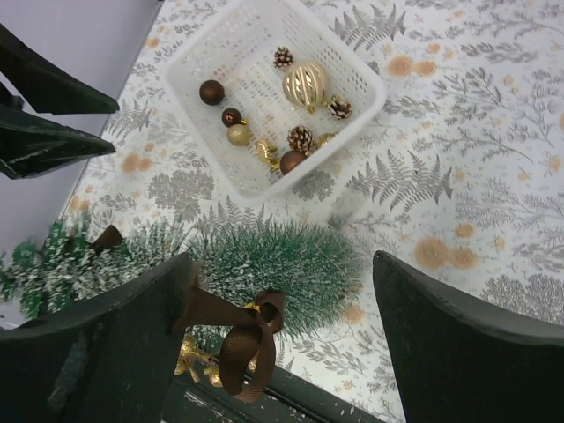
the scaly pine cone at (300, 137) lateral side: right
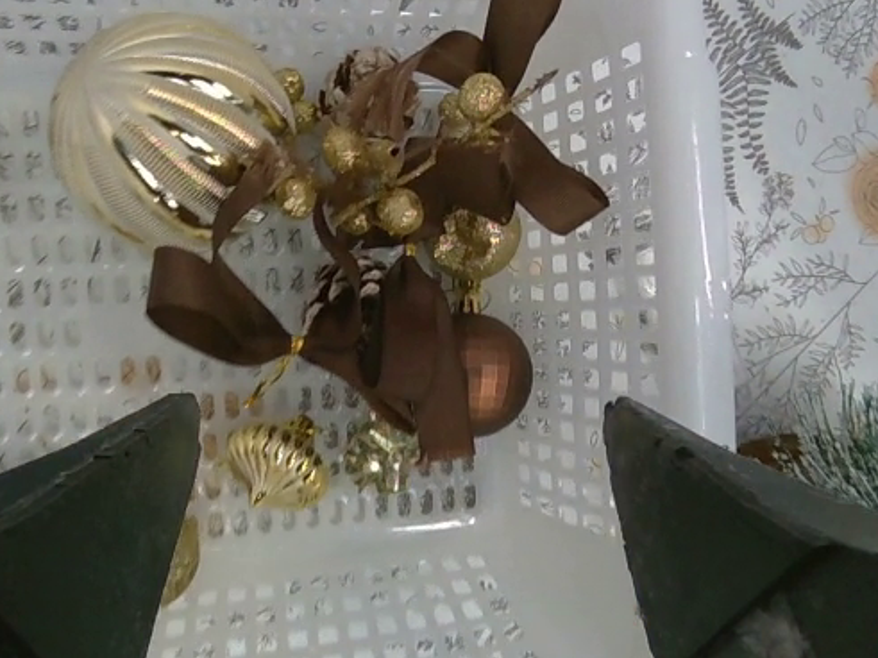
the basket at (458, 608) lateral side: right
